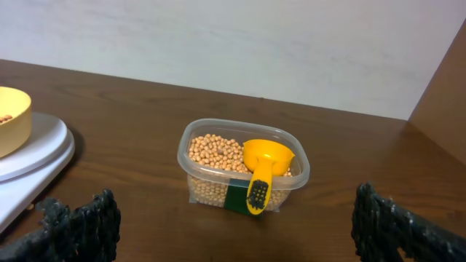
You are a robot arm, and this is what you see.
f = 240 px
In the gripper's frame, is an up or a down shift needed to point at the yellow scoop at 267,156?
down

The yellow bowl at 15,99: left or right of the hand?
left

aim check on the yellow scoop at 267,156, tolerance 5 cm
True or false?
False.

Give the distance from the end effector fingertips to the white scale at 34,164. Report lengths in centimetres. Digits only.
28.1

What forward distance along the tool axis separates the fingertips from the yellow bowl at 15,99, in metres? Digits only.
0.216

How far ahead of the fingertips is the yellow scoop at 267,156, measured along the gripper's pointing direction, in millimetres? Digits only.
183

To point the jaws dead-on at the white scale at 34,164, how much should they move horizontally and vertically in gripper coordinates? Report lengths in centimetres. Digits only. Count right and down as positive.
-22.4, 7.5

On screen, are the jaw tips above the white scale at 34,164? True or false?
False.

